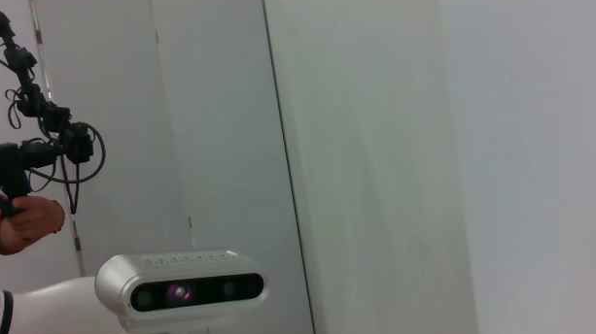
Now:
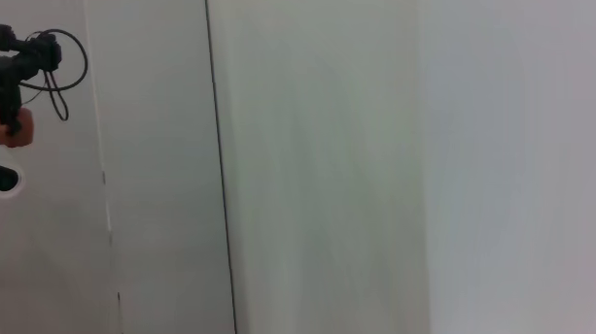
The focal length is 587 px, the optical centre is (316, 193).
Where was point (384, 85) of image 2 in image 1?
[436, 138]
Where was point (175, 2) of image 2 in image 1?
[244, 56]
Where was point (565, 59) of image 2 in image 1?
[576, 152]
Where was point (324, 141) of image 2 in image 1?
[385, 185]
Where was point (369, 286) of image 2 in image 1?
[437, 325]
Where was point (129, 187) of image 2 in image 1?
[213, 229]
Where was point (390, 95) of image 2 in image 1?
[442, 147]
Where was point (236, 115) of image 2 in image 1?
[305, 157]
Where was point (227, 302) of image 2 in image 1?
[308, 332]
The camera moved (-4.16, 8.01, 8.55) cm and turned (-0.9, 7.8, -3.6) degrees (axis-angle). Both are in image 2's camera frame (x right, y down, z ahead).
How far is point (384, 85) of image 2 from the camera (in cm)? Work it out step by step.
Same point in image 1: (436, 138)
Lens distortion: small
With the camera's turn undone = (436, 138) rotated by (0.9, -7.8, 3.6) degrees = (358, 135)
Shift in y = 135 − 85 = 50 px
Pixels from centre = 135 − 193 = -58 px
Depth = (focal length × move down − pixels from centre × move ahead) / shift = (587 × 8.01 − (-58) × 8.55) / 50 = (4701.87 − (-495.9)) / 50 = 5197.77 / 50 = 104.0 cm
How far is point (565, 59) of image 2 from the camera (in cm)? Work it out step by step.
Same point in image 1: (576, 152)
Lens distortion: small
With the camera's turn undone = (576, 152) rotated by (0.9, -7.8, 3.6) degrees = (488, 158)
Shift in y = 158 − 59 = 99 px
Pixels from centre = 158 − 193 = -35 px
Depth = (focal length × move down − pixels from centre × move ahead) / shift = (587 × 8.01 − (-35) × 8.55) / 99 = (4701.87 − (-299.25)) / 99 = 5001.12 / 99 = 50.5 cm
